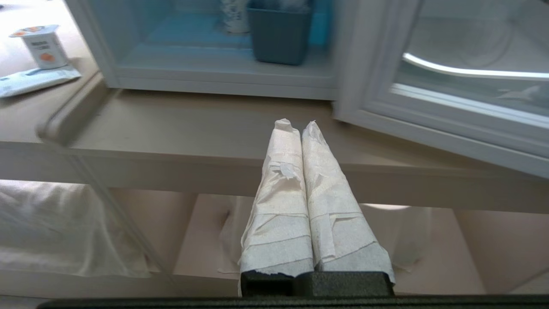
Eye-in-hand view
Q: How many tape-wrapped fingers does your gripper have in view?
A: Two fingers
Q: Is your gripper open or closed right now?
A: Your gripper looks closed, with its two fingers together or nearly so.
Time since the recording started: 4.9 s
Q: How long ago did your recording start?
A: 4.9 seconds ago
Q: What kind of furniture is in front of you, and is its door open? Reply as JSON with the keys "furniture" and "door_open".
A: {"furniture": "cabinet with shelves", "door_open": true}
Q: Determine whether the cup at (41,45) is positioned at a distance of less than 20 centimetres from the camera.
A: No.
